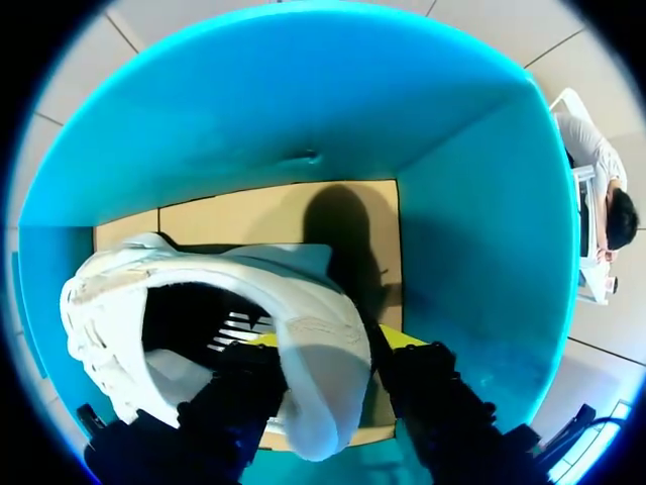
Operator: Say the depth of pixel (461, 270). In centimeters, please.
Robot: 9.1cm.
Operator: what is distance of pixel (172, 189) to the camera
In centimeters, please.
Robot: 10.9cm.
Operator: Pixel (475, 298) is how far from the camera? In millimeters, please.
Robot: 80mm.
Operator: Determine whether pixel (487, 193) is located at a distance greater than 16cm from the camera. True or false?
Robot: False.
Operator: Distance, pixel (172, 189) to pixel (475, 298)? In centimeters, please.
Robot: 18.9cm.
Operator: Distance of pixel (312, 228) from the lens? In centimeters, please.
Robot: 15.6cm.
